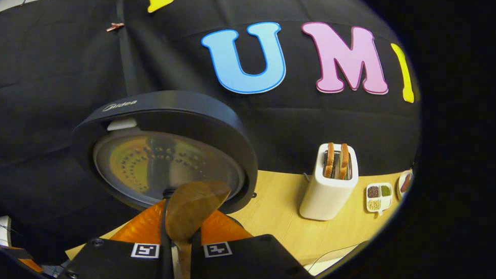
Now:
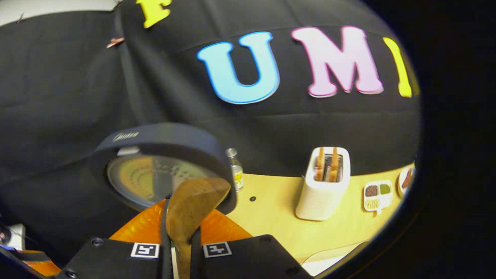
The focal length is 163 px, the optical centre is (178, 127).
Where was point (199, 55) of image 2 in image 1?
[203, 41]
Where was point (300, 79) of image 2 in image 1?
[307, 73]
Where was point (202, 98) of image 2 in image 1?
[203, 86]
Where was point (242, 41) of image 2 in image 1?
[249, 29]
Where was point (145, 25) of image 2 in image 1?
[149, 9]
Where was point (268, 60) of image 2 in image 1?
[276, 50]
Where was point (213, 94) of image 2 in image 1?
[215, 82]
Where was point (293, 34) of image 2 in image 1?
[303, 27]
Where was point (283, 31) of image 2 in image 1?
[292, 23]
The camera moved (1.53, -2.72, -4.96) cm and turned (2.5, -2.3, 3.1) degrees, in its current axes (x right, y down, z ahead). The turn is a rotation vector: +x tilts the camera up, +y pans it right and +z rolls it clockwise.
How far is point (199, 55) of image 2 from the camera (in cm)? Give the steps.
Match in image 1: (203, 41)
Lens distortion: too large to triangulate
Depth ≈ 66.3 cm
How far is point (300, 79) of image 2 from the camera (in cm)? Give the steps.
Match in image 1: (307, 73)
Lens distortion: too large to triangulate
Depth ≈ 44.7 cm
